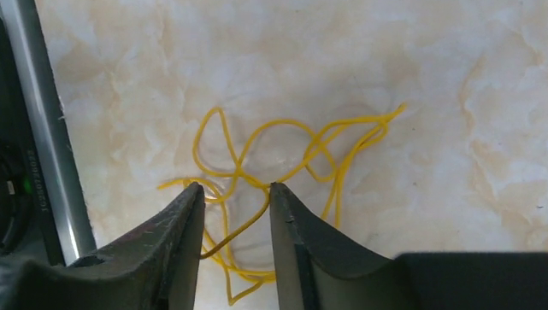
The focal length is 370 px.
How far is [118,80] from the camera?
0.613 feet

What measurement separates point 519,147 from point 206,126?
0.143 m

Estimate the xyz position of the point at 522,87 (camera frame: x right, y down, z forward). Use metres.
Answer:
(0.109, -0.030, 0.168)

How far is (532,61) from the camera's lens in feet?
0.550

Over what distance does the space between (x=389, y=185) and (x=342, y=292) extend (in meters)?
0.134

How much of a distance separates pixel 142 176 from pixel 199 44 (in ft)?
0.240

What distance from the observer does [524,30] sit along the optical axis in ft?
0.550

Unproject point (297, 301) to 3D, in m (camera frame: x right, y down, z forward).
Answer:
(0.004, 0.026, 0.068)

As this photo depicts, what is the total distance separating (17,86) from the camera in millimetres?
187

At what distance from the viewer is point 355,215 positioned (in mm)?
176

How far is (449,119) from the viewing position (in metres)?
0.172

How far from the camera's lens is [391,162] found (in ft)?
0.572

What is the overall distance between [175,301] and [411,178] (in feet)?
0.424

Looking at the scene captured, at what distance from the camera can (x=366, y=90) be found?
17.5cm

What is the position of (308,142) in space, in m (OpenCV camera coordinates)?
(0.016, -0.006, 0.178)

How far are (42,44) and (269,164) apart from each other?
5.59 inches

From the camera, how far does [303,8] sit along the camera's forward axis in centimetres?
17.7

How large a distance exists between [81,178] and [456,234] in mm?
186
